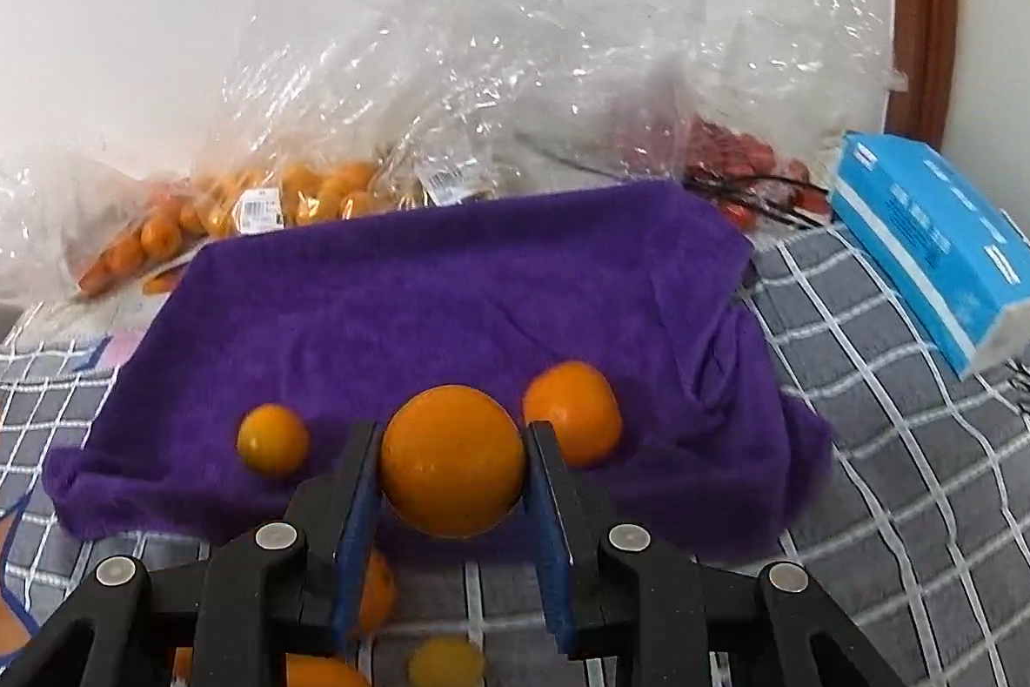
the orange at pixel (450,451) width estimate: 0.029 m
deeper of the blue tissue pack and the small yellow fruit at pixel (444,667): the blue tissue pack
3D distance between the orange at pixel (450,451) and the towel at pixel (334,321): 0.232 m
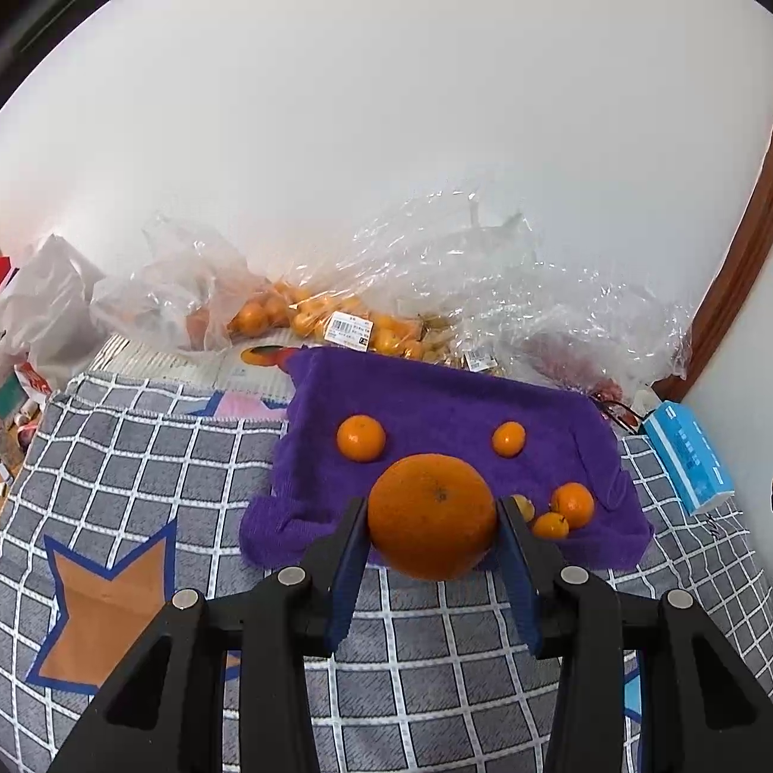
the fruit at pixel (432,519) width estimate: 0.038 m
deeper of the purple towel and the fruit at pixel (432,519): the purple towel
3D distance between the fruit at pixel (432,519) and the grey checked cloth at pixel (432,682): 0.172 m
